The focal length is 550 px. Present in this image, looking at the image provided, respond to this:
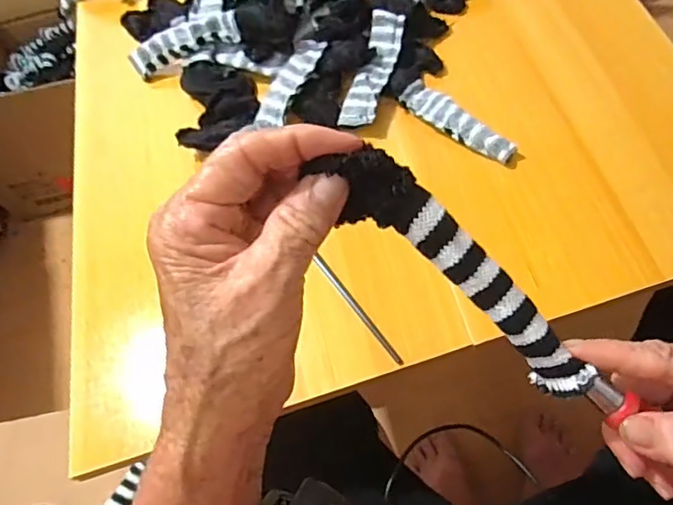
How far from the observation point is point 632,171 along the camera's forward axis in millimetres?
440

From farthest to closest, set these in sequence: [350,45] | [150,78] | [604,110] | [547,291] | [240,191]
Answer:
[150,78], [350,45], [604,110], [547,291], [240,191]

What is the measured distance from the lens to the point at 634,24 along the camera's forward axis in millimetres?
527

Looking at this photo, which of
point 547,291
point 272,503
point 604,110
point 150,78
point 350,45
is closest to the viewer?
point 272,503

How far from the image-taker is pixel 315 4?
0.609 meters

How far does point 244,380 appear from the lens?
21.9cm

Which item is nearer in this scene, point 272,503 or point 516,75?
point 272,503

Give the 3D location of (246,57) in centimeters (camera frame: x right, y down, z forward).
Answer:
(-8.4, -19.7, 58.9)

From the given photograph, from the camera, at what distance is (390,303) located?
437 millimetres

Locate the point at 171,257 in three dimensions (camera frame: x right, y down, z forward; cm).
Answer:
(-5.9, 0.2, 22.3)

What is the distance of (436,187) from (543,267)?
0.127 meters

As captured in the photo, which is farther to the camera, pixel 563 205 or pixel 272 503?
pixel 563 205

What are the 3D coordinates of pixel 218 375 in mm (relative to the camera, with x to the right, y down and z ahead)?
(-41, 46, 217)

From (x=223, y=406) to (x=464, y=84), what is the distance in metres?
0.422

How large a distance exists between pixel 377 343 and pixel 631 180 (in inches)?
10.09

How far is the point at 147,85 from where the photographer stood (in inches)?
24.94

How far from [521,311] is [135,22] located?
57.7cm

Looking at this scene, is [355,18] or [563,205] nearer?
[563,205]

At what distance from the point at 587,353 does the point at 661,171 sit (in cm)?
28.0

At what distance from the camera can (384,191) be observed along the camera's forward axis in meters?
0.227

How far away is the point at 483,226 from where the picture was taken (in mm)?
459

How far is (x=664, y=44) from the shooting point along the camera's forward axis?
0.502 m

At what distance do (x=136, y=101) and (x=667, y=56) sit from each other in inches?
21.35
